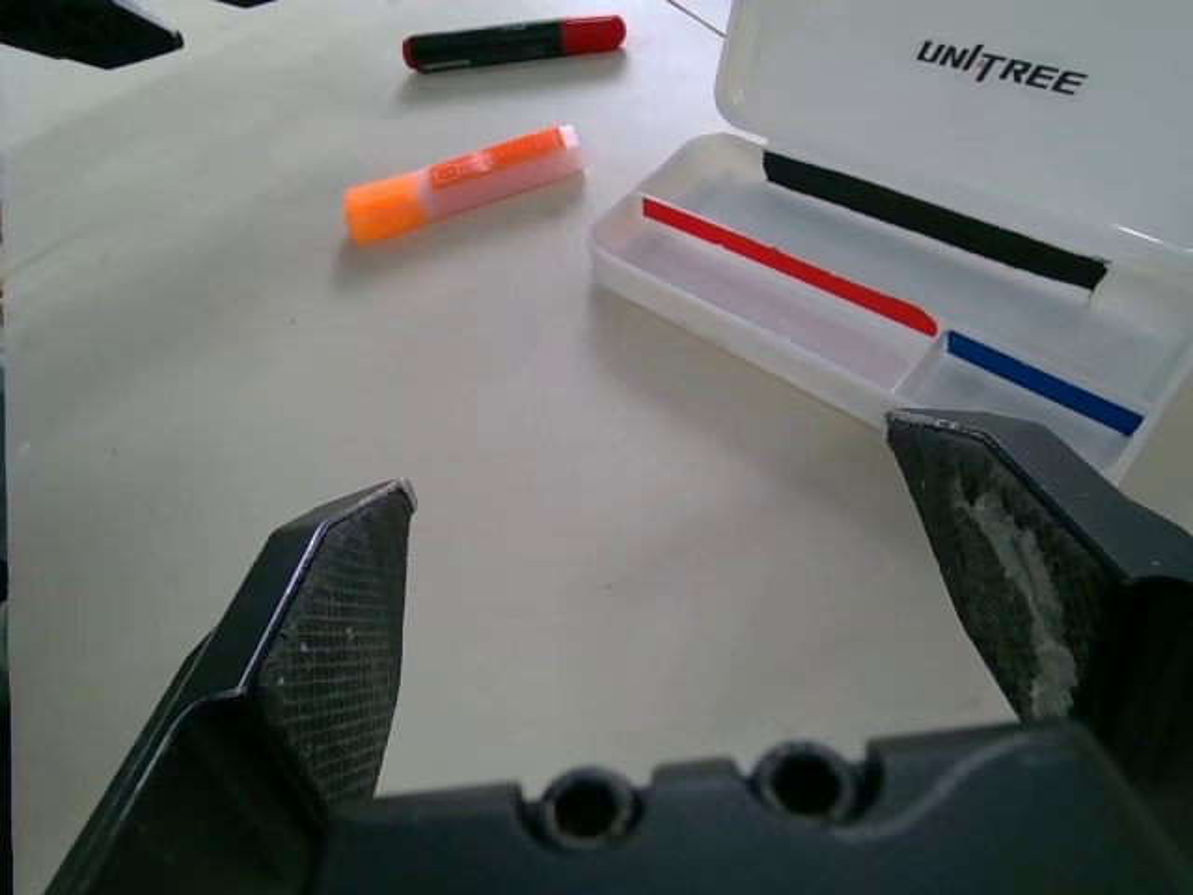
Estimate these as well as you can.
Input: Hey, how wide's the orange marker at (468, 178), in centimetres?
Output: To grasp the orange marker at (468, 178), the gripper must open about 2.2 centimetres.
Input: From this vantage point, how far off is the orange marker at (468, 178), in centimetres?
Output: Measured from the camera, the orange marker at (468, 178) is 32.5 centimetres away.
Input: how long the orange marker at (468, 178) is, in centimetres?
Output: At its longest, the orange marker at (468, 178) measures roughly 10.9 centimetres.
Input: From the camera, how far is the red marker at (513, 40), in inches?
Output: From the lens, the red marker at (513, 40) is about 15.4 inches away.
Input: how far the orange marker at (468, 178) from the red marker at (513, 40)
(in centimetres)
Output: The distance separating the orange marker at (468, 178) and the red marker at (513, 40) is roughly 12.0 centimetres.
